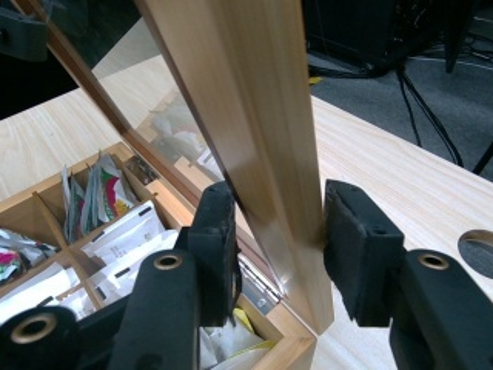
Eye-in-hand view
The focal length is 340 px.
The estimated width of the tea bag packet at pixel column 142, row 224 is 0.02 meters.
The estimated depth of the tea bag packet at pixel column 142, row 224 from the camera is 0.24 meters.
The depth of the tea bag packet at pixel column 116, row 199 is 0.26 meters.
